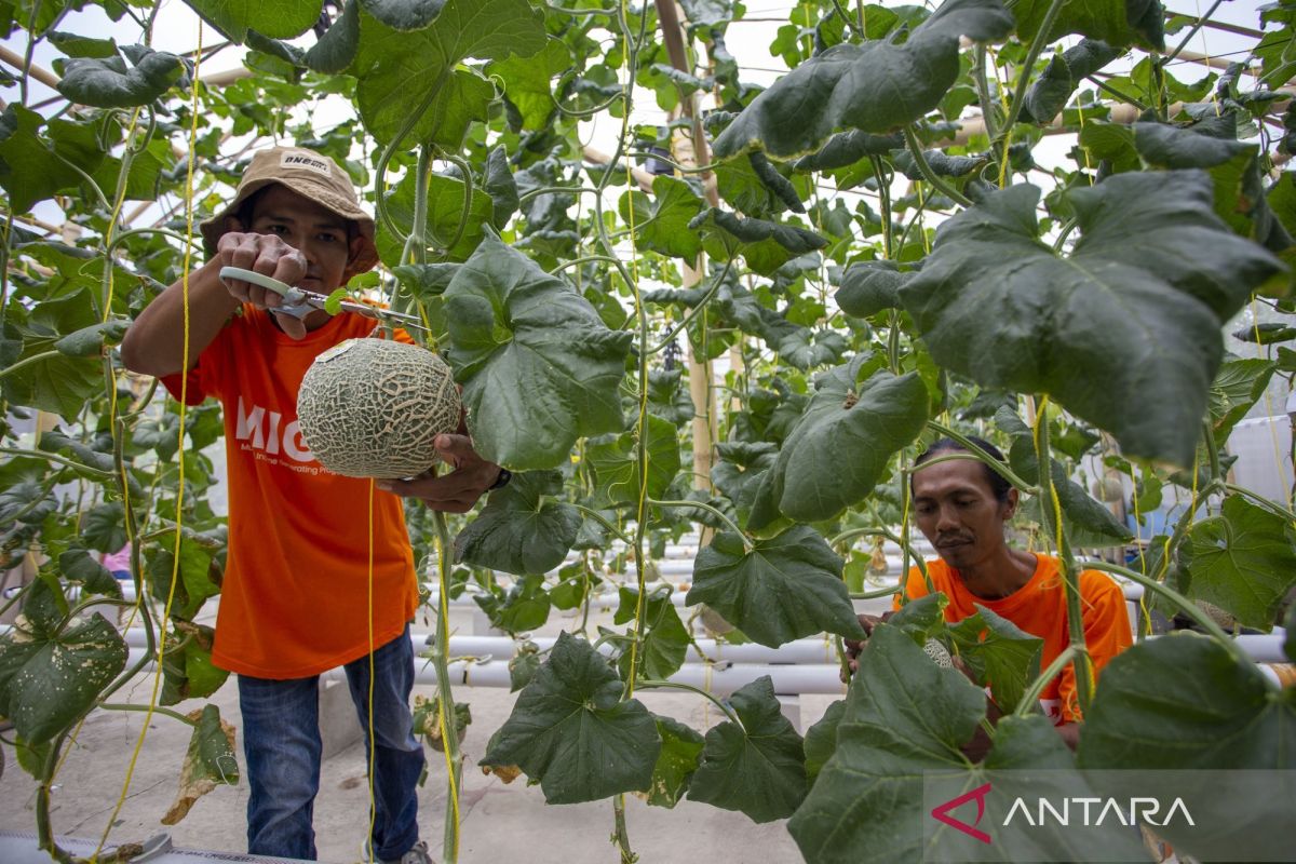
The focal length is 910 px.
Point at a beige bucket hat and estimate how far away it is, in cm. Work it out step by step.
Pixel: (305, 184)
Edges: (239, 183), (372, 218)
Size in pixels = sqrt((372 - 239)^2 + (218 - 183)^2) = 138 px
True size ≈ 19.4 cm
Depth = focal length * true size / size in pixels = 910 * 19.4 / 138 = 127.9 cm
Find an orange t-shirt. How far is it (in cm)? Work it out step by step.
Pixel: (294, 514)
Edges: (251, 307), (325, 667)
Size in pixels = sqrt((325 - 251)^2 + (667 - 307)^2) = 368 px
True size ≈ 59.8 cm
Depth = focal length * true size / size in pixels = 910 * 59.8 / 368 = 147.9 cm
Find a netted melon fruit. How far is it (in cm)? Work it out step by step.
Pixel: (376, 408)
Edges: (297, 415), (458, 402)
Size in pixels = sqrt((458 - 297)^2 + (415 - 402)^2) = 162 px
True size ≈ 15.4 cm
Depth = focal length * true size / size in pixels = 910 * 15.4 / 162 = 86.5 cm
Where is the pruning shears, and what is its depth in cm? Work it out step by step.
Pixel: (316, 300)
Edges: (220, 274), (428, 329)
Size in pixels = sqrt((428 - 220)^2 + (329 - 274)^2) = 215 px
True size ≈ 21.4 cm
Depth = focal length * true size / size in pixels = 910 * 21.4 / 215 = 90.6 cm
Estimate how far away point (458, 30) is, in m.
0.903
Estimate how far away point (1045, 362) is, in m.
0.623
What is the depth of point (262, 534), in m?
1.482
